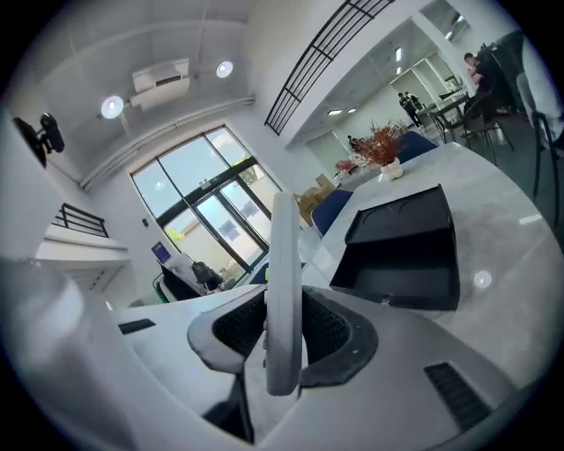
From this vantage point, how far off is the spot at pixel <324, 250>? No need to be exact. Spell it out.
Answer: fifty centimetres
From this vantage point, how far off is the spot at pixel <293, 189>? No need to be exact. Spell it out.
Answer: four hundred thirty-one centimetres
From this vantage point, how far off is the spot at pixel <237, 199>? No need to be exact. Spell it out.
Answer: three hundred seventy-nine centimetres
From this vantage point, how far off is the spot at pixel <299, 158>? No need to be exact. Spell it out.
Answer: four hundred sixty-four centimetres
From this vantage point, how far off is the spot at pixel <353, 110>? No need to be exact. Spell it out.
Answer: three hundred ninety-one centimetres
From this vantage point, how far off is the spot at pixel <206, 247>? No need to be exact. Spell it out.
Answer: three hundred thirty centimetres
